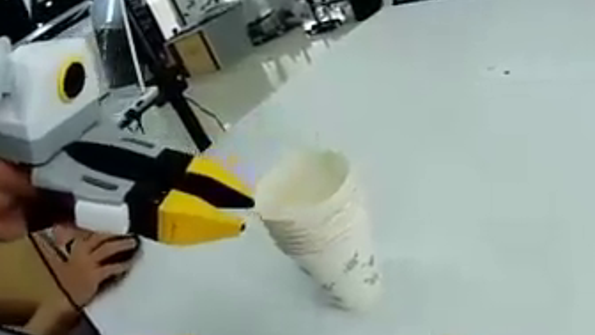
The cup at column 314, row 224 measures 62 mm across.
